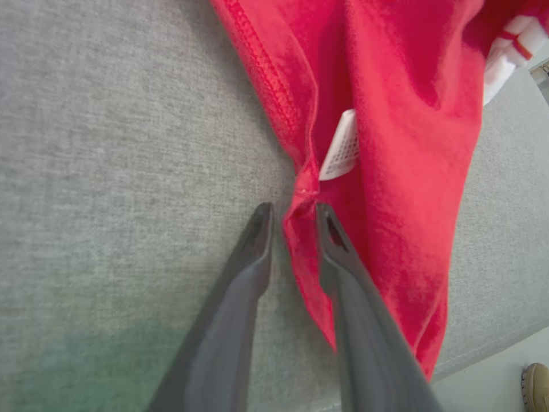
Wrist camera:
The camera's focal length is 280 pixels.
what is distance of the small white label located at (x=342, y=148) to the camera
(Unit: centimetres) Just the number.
9.9

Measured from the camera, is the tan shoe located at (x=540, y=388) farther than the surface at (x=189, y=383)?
Yes

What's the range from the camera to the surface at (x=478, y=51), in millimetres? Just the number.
141

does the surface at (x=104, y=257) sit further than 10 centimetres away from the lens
No

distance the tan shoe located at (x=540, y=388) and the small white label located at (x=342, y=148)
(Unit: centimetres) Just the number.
100.1

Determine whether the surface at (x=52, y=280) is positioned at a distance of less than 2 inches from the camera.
No

